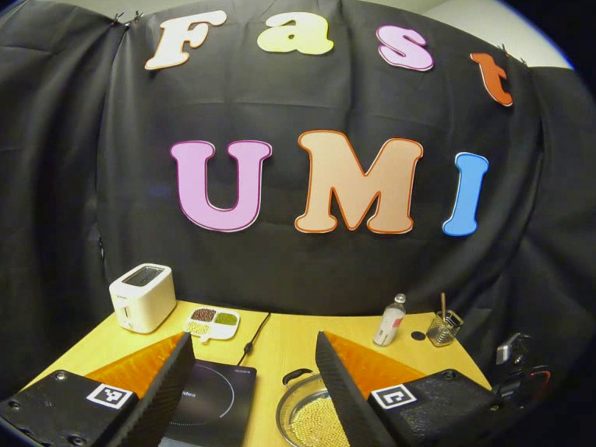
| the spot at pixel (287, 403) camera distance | 0.328 metres. |
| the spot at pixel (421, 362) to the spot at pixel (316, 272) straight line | 0.437 metres. |
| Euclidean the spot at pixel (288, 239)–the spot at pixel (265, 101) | 0.429 metres. |
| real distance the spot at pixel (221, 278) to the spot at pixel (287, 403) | 0.470 metres. |
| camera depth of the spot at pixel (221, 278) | 0.706 metres. |
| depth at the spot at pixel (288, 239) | 0.678 metres. |
